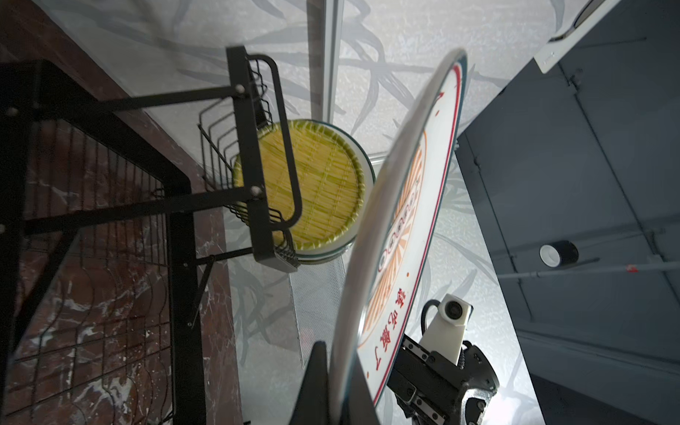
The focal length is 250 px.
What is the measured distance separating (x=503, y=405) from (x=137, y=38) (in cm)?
131.1

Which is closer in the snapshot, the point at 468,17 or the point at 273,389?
the point at 468,17

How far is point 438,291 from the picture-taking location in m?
0.912

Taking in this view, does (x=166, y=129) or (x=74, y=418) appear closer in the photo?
(x=74, y=418)

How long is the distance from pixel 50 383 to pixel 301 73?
582 mm

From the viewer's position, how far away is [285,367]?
806mm

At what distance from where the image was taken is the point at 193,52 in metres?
0.451

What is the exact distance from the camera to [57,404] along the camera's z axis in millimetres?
249

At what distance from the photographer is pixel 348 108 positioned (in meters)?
0.700

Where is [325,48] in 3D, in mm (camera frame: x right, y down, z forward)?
(-26, -284, 459)

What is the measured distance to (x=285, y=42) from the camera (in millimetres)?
476

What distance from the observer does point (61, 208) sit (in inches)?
11.35

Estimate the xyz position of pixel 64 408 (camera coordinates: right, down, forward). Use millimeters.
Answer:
(-289, 192, 255)

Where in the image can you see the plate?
(407,222)

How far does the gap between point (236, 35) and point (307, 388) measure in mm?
534

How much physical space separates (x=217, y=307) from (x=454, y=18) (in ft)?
2.810

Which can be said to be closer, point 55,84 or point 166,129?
point 55,84

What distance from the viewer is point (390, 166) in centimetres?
7.3
